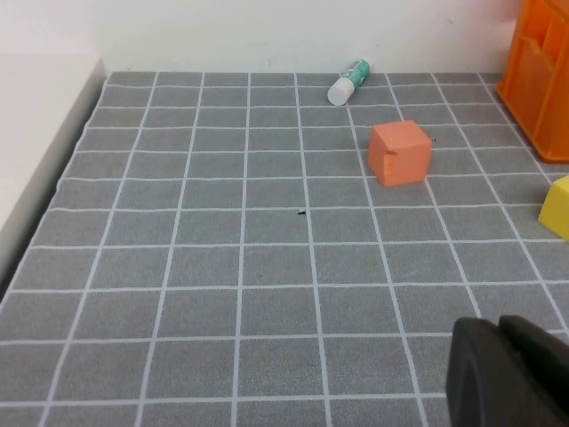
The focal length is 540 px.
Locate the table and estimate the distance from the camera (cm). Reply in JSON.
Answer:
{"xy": [223, 268], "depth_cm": 36.1}

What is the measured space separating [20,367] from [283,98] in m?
0.349

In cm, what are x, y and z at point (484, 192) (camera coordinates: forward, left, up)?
(42.6, -16.1, 2.2)

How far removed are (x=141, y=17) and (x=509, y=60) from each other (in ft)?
1.191

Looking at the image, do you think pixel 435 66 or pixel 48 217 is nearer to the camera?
pixel 48 217

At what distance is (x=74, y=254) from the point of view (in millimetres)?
369

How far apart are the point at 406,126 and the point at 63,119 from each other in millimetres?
299

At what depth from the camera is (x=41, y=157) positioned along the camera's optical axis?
1.438 feet

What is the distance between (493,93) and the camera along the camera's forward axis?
1.803 feet

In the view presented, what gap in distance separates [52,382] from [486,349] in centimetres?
26.5

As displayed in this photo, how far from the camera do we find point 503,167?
0.452 m

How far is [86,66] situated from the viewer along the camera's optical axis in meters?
0.559

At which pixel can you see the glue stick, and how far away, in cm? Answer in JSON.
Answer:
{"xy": [348, 82], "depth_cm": 52.9}

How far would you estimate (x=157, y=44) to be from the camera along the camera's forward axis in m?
0.566

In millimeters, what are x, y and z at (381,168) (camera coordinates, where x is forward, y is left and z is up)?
(428, -80, 42)

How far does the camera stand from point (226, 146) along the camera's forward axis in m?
0.475

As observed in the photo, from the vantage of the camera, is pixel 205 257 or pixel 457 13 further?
pixel 457 13

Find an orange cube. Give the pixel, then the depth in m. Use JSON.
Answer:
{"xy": [400, 151], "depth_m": 0.410}

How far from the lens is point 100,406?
28.5 cm

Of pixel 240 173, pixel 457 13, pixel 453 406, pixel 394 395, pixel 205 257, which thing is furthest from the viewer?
pixel 457 13
